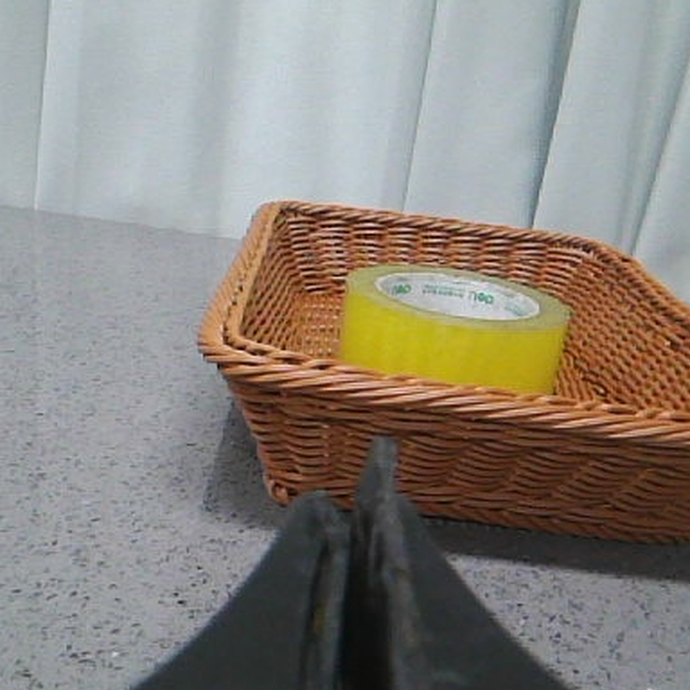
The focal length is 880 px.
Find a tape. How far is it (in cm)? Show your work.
Location: (457, 326)
Opposite edges: (344, 309), (562, 342)
Apparent span = √((562 - 344)² + (342 - 309)²) = 220 px
True span ≈ 10.3 cm
Depth = focal length × true span / apparent span = 880 × 10.3 / 220 = 41.2 cm
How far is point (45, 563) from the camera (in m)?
0.29
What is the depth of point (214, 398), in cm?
43.5
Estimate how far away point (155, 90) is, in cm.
73.9
